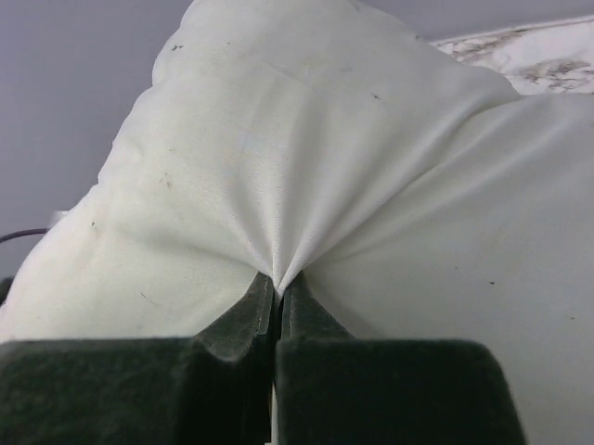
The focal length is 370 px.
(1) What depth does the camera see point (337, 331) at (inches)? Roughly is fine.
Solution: 3 inches
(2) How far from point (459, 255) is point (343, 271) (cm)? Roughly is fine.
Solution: 6 centimeters
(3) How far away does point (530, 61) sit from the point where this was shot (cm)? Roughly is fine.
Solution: 57 centimeters
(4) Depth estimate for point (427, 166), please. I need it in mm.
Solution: 183 millimeters
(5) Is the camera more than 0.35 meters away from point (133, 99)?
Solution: Yes
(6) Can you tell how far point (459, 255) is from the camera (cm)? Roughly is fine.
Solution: 18 centimeters
